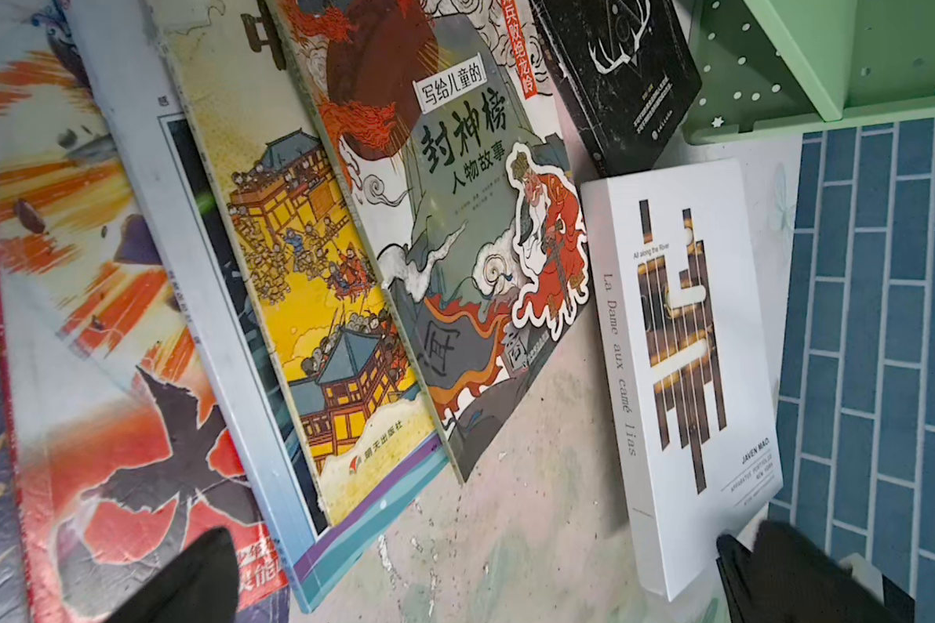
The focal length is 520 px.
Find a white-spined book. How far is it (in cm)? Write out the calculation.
Position in the image: (667, 220)
Opposite edges: (659, 170), (715, 557)
Size in the image = √((715 - 659)² + (557 - 170)²) = 391 px
Actual size ≈ 31.0 cm
Depth = focal length × actual size / size in the image = 520 × 31.0 / 391 = 41.2 cm
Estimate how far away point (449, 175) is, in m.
0.255
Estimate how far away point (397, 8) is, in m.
0.230
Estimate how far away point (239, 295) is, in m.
0.182
